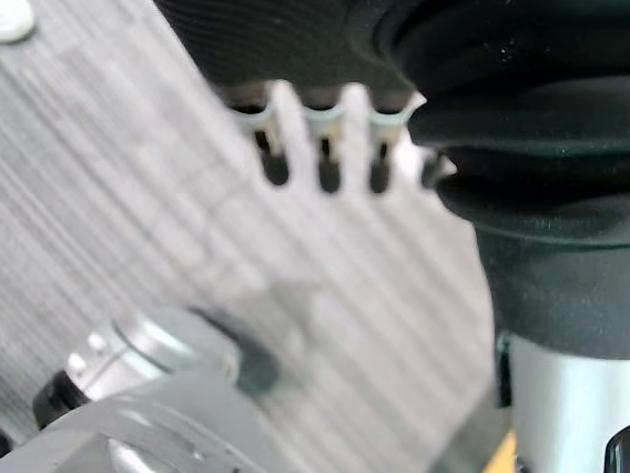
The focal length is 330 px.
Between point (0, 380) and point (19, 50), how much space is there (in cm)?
49.7

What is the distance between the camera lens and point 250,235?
60.6 cm

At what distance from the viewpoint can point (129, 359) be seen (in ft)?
0.80

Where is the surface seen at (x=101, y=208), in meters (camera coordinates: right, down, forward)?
(-0.328, -0.042, 0.556)

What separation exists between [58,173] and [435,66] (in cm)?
63.8

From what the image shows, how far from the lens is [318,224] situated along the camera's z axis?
0.65 m

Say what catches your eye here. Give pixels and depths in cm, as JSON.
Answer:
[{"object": "floor", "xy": [109, 202], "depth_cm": 56.1}]

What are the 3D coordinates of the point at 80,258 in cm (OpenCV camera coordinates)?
(-34.8, 3.4, 53.4)

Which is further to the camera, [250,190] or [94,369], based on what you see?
[250,190]

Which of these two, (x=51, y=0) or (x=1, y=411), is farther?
(x=51, y=0)

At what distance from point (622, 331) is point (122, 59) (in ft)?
2.45

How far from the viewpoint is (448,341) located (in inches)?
25.87

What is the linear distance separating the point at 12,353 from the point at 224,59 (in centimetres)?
59.3

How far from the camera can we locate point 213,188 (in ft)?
2.00

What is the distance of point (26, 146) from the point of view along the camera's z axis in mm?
550

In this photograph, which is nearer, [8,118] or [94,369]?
[94,369]

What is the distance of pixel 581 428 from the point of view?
70 mm

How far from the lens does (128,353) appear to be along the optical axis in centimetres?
24.5
